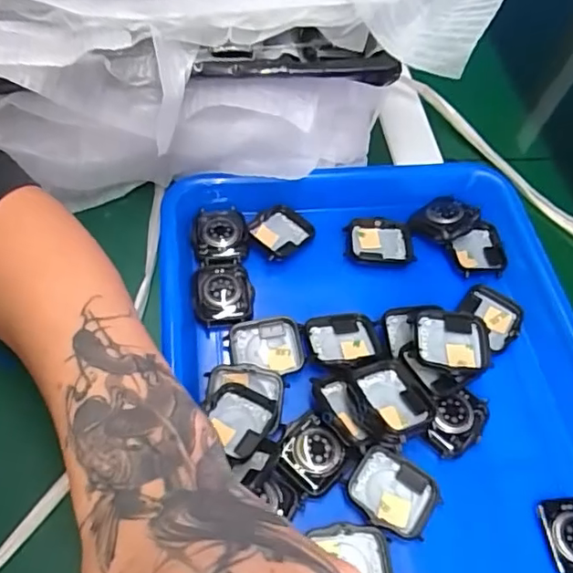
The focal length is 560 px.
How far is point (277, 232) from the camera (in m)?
0.39
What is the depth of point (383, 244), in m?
0.38
